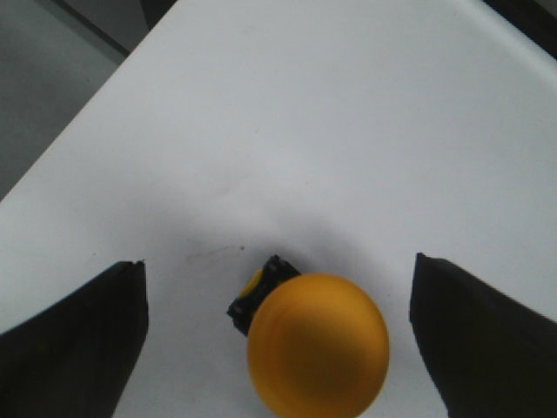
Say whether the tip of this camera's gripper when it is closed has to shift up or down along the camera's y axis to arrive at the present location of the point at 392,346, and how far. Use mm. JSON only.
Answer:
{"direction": "down", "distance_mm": 36}

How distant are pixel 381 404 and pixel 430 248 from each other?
72 mm

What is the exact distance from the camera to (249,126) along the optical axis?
192mm

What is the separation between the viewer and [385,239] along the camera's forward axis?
196 millimetres

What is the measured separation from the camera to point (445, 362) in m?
0.104

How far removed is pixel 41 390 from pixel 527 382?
0.259ft

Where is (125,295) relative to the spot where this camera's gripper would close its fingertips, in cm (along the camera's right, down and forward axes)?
(-3.6, -0.8, -1.4)

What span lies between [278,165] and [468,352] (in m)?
0.117

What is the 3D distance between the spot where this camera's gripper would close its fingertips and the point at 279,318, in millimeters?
3

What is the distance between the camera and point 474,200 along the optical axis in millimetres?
205

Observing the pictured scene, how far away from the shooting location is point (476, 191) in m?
0.205

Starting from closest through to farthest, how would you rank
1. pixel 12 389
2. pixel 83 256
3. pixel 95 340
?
pixel 12 389 < pixel 95 340 < pixel 83 256

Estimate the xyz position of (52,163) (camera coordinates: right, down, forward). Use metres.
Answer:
(-0.093, -0.012, 0.178)

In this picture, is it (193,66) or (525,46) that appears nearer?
(193,66)

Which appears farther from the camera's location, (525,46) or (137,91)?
(525,46)

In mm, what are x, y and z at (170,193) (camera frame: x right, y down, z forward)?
(-47, 1, 184)

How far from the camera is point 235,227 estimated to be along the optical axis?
0.186 metres

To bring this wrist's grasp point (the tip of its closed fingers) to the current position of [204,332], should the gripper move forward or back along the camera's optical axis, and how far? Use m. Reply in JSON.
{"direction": "forward", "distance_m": 0.063}

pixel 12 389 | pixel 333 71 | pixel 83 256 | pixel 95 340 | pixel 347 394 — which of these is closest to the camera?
pixel 12 389

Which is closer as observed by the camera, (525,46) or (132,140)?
(132,140)

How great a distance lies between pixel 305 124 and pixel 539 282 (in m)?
0.134

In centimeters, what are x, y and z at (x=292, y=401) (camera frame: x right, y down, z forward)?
(0.3, 5.2, 10.8)

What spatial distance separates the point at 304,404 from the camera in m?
0.108

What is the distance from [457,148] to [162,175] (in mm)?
138

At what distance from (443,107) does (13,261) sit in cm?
20.0

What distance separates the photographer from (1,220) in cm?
17.2

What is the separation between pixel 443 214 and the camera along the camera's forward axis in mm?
202
